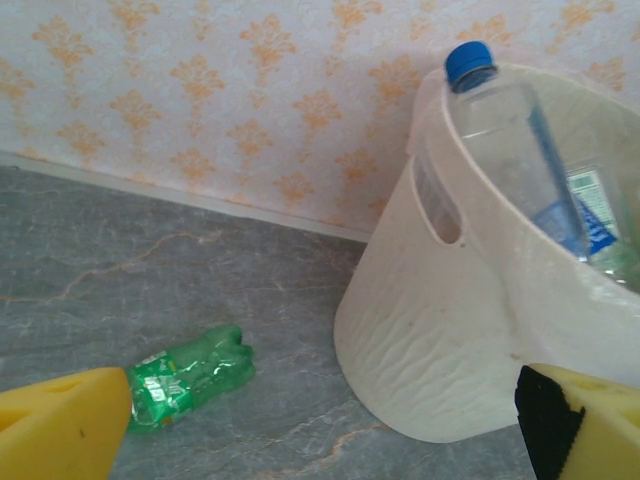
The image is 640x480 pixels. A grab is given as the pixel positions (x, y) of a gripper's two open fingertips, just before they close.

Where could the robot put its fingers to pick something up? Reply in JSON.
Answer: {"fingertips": [[172, 344], [211, 414]]}

